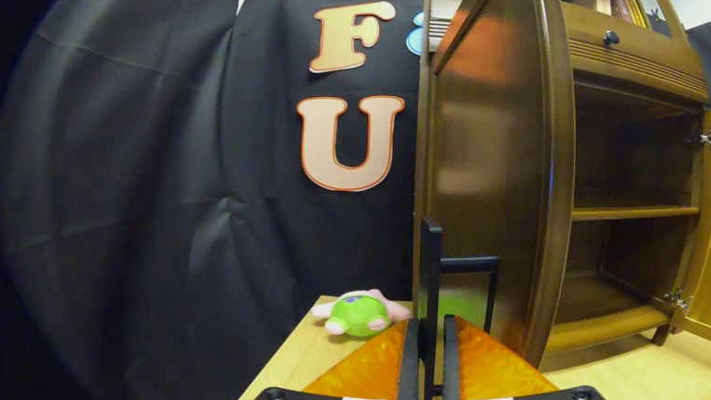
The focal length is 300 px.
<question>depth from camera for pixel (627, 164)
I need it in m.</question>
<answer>0.518 metres</answer>
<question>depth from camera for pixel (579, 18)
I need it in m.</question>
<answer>0.272 metres</answer>
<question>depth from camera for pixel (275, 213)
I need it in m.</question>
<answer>0.967 metres</answer>
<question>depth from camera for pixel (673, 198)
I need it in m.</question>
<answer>0.342 metres</answer>
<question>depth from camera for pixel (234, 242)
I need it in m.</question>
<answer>0.836 metres</answer>
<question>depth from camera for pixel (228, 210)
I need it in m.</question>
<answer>0.834 metres</answer>
